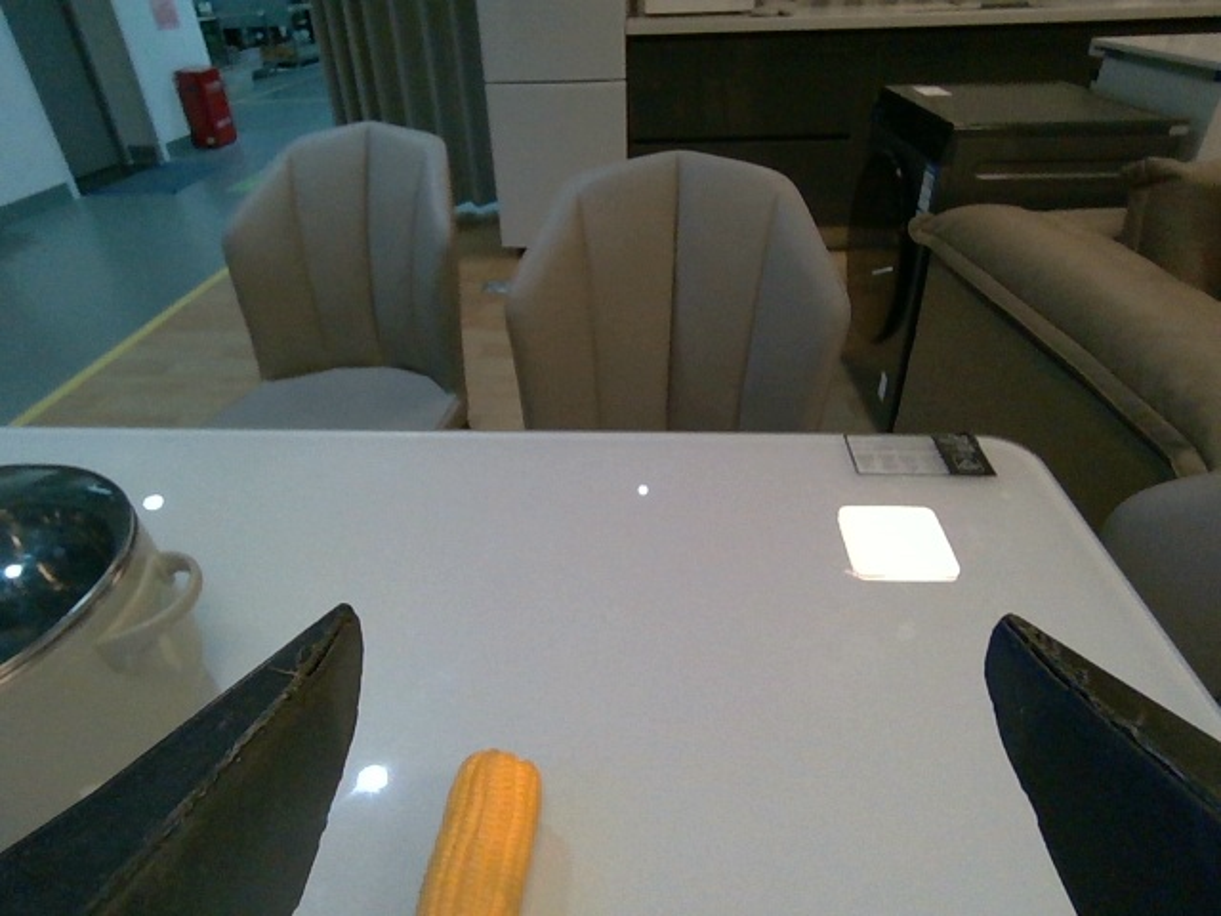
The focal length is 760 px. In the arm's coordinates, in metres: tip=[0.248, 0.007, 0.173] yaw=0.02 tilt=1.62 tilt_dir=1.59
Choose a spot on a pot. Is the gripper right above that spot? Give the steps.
Pot: pixel (103, 672)
Where the gripper would land: below the picture
Offset right in the picture ≈ -0.286 m
Offset up in the picture ≈ 0.224 m
Picture right, in the arm's axes = (cos(yaw), sin(yaw)) = (cos(0.02), sin(0.02)) = (1.000, 0.020)
Picture up, in the arm's axes = (-sin(yaw), cos(yaw)) = (-0.020, 1.000)
Move = offset right × picture right + offset up × picture up = -0.286 × (1.000, 0.020) + 0.224 × (-0.020, 1.000) = (-0.290, 0.218) m
Target = tip + move = (0.248, 0.007) + (-0.290, 0.218) = (-0.042, 0.225) m
Length of the move = √((-0.290)² + 0.218²) = 0.363 m
Lined up (within 0.02 m)? 0.363 ≥ 0.02, so no
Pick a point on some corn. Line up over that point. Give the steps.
Corn: pixel (485, 840)
Where the gripper would land: below the picture
Offset right in the picture ≈ -0.082 m
Offset up in the picture ≈ 0.174 m
Picture right, in the arm's axes = (cos(yaw), sin(yaw)) = (cos(0.02), sin(0.02)) = (1.000, 0.020)
Picture up, in the arm's axes = (-sin(yaw), cos(yaw)) = (-0.020, 1.000)
Move = offset right × picture right + offset up × picture up = -0.082 × (1.000, 0.020) + 0.174 × (-0.020, 1.000) = (-0.085, 0.172) m
Target = tip + move = (0.248, 0.007) + (-0.085, 0.172) = (0.163, 0.179) m
Length of the move = √((-0.085)² + 0.172²) = 0.192 m
Lined up before moving (within 0.02 m)? 0.192 ≥ 0.02, so no
